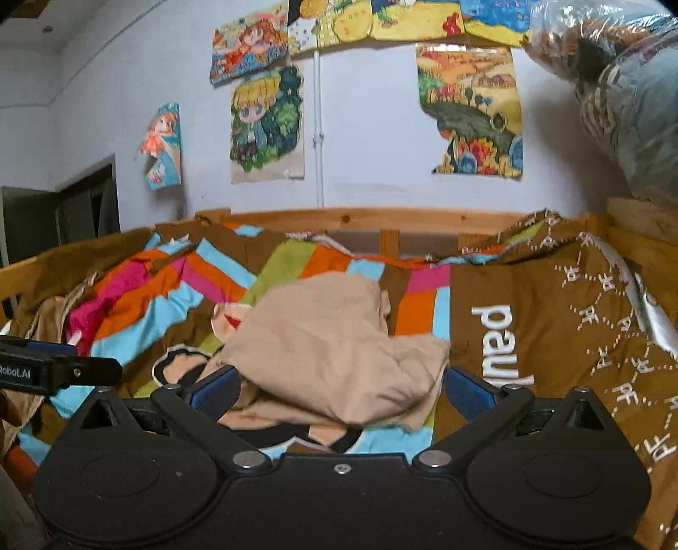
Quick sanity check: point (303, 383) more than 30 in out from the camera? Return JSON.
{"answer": false}
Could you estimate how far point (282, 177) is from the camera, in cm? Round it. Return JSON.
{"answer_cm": 87}
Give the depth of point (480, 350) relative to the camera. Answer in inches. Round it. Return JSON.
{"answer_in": 18}
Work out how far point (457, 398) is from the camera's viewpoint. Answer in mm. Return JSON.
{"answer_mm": 115}
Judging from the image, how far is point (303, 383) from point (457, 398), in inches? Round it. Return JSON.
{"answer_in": 9}
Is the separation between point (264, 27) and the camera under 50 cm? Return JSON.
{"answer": false}
